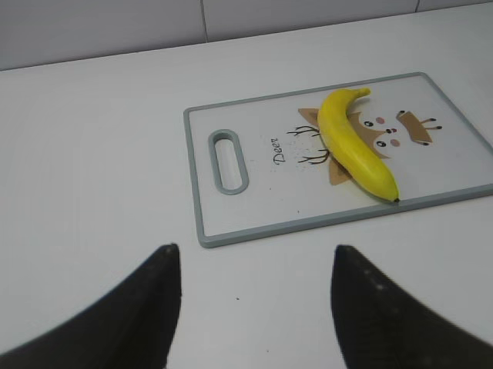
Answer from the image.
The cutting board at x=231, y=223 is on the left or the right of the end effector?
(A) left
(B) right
(A)
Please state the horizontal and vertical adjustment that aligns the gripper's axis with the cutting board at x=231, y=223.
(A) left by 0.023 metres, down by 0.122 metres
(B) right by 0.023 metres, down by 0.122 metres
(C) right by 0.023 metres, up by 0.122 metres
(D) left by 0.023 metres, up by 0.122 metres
(A)
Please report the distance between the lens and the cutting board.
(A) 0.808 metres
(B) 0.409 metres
(B)
